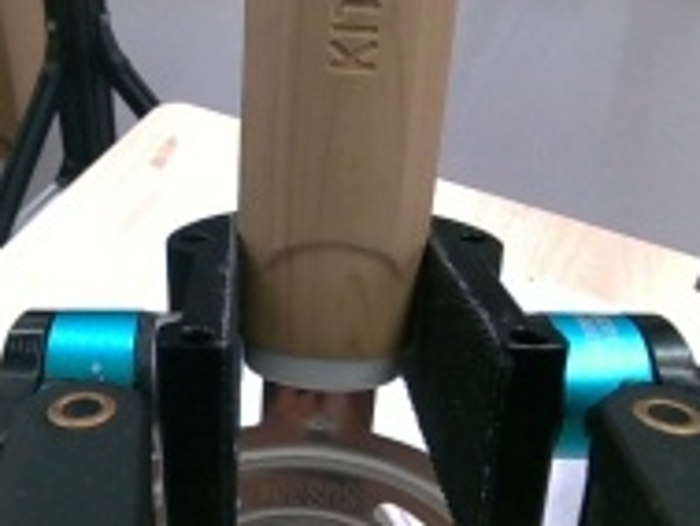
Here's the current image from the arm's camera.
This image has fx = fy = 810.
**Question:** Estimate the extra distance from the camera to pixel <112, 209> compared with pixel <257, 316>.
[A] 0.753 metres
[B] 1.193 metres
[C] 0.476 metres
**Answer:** [C]

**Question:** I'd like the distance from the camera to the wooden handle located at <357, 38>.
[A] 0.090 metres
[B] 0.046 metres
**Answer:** [A]

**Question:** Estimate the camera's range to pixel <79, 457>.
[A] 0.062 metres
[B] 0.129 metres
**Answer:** [A]

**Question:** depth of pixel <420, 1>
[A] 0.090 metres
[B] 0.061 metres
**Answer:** [A]

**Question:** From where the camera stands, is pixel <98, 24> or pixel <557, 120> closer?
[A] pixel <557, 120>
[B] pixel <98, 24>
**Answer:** [B]

